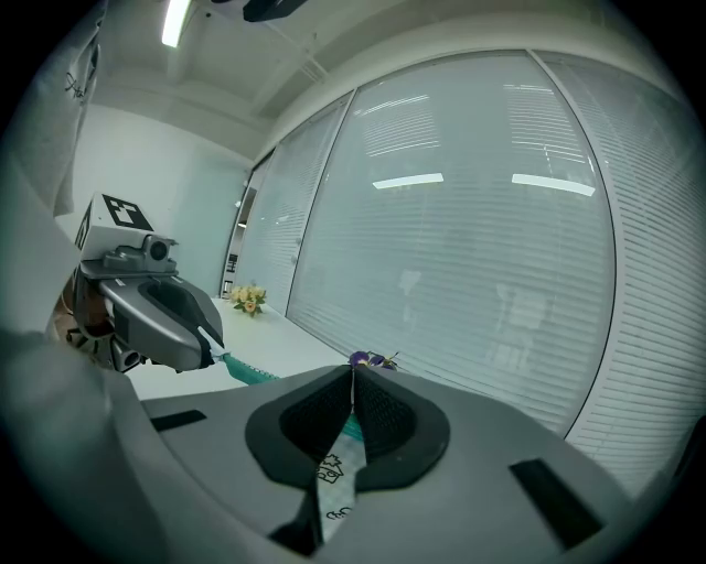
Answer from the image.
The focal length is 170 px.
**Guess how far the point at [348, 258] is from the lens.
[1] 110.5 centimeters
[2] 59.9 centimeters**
2

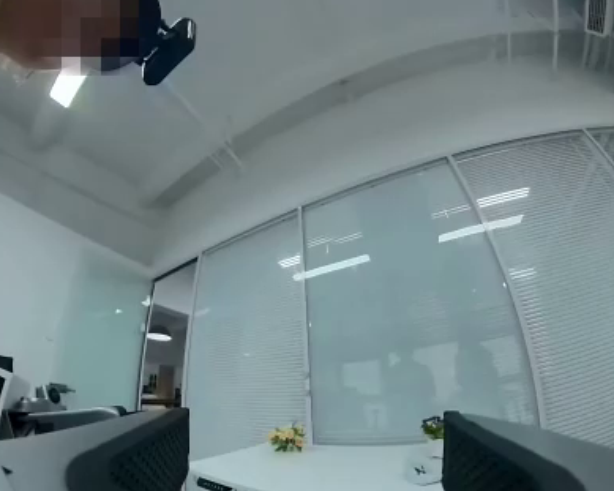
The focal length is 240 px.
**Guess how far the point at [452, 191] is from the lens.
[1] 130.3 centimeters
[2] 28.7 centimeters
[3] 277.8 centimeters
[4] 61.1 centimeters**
1

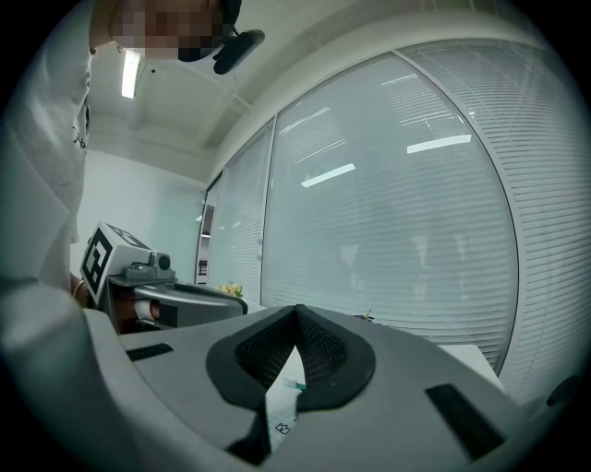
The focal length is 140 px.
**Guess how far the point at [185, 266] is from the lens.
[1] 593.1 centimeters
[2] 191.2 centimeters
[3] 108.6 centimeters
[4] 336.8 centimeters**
2

